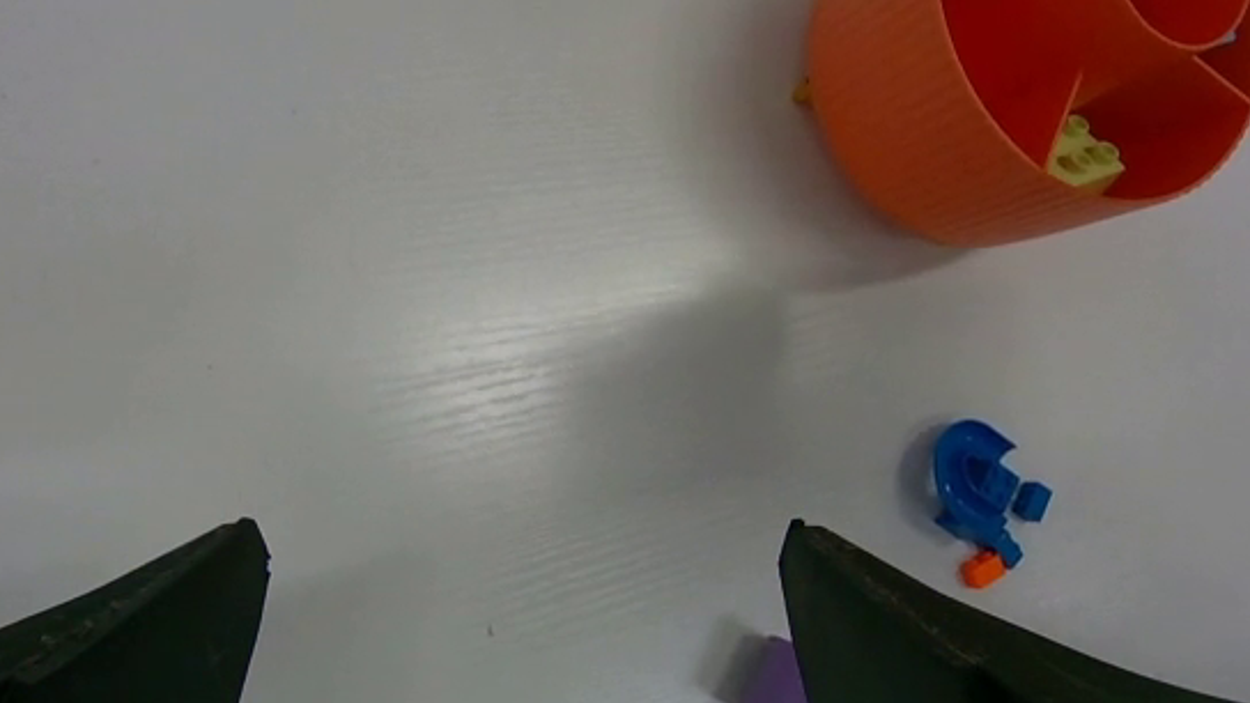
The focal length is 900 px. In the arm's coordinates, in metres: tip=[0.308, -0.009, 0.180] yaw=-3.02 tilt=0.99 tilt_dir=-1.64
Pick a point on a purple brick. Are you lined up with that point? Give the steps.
Purple brick: pixel (773, 697)
Going straight down, the gripper lands at: (403, 531)
Error right in the picture ≈ 0.133 m
Error up in the picture ≈ -0.064 m
Picture right, in the arm's axes = (cos(yaw), sin(yaw)) = (cos(-3.02), sin(-3.02)) = (-0.993, -0.121)
Picture up, in the arm's axes = (-sin(yaw), cos(yaw)) = (0.121, -0.993)
Move = error right * picture right + error up * picture up = 0.133 * (-0.993, -0.121) + (-0.064) * (0.121, -0.993) = (-0.140, 0.047) m
Goal = tip + move = (0.308, -0.009) + (-0.140, 0.047) = (0.168, 0.038) m
Length of the move = sqrt((-0.140)^2 + 0.047^2) = 0.148 m
Lined up (within 0.02 m)? 0.148 >= 0.02, so no
